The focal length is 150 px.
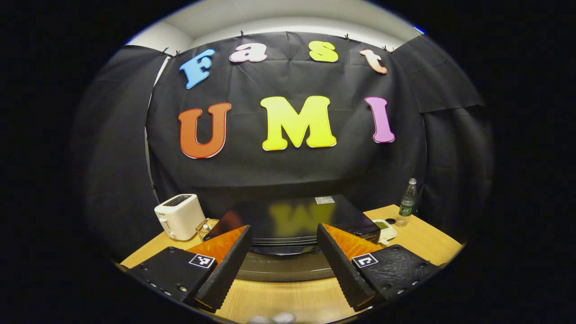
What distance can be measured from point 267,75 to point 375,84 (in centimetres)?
55.8

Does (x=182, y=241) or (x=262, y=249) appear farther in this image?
(x=182, y=241)

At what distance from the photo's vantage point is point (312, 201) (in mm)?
323

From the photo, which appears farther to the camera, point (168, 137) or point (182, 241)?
point (168, 137)

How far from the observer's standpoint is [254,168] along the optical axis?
54.6 centimetres

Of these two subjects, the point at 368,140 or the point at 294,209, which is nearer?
the point at 294,209

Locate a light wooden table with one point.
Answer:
(288,299)

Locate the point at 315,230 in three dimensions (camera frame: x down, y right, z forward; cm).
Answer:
(11.5, 4.6, 20.1)

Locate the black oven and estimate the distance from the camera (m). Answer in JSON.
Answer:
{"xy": [292, 220], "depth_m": 0.241}

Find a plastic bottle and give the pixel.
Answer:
(408,201)

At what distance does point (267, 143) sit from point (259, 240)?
1.411ft

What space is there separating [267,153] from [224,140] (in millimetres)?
190

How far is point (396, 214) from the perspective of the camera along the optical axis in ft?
1.370

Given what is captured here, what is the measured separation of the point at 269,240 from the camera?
0.596 ft

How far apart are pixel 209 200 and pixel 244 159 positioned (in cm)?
27.0

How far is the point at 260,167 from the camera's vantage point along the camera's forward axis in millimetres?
547

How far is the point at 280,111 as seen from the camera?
55.5 cm

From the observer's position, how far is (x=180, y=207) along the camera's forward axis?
345mm

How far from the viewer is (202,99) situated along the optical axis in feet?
1.764

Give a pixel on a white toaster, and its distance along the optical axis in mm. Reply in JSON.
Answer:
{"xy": [179, 216], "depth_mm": 328}

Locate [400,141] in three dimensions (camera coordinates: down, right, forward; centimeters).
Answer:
(-14.3, 59.5, 56.2)

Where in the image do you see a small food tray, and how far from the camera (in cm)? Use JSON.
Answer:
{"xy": [385, 229], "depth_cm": 33.6}
